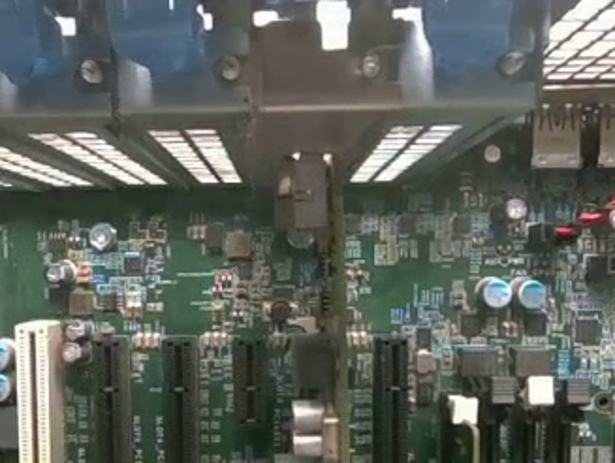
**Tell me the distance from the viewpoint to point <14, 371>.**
Roughly 0.210 metres from the viewpoint.

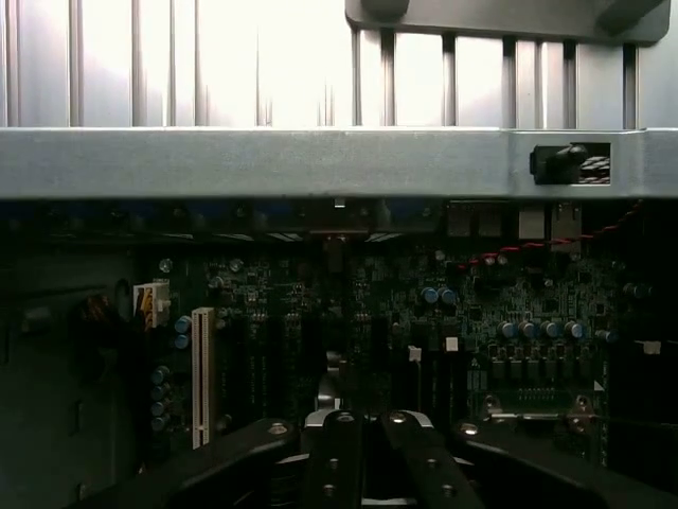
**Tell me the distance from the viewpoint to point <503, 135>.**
Roughly 0.098 metres from the viewpoint.

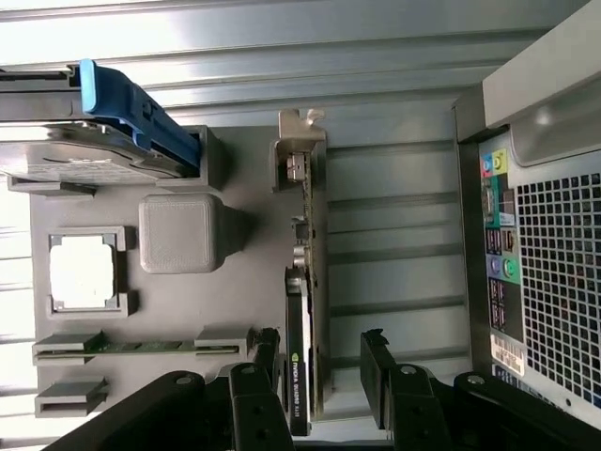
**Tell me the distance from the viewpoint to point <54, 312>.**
Roughly 0.259 metres from the viewpoint.

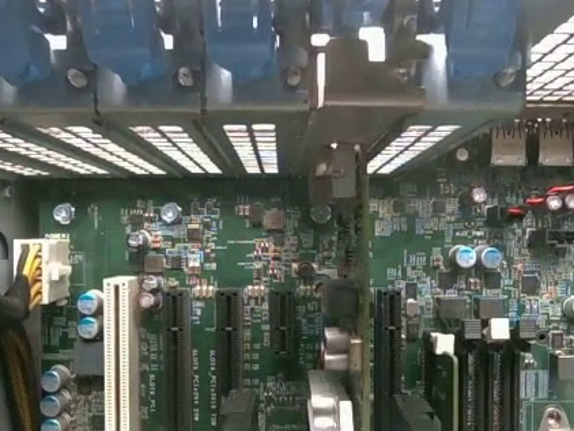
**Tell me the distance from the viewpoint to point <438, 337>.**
Roughly 0.189 metres from the viewpoint.

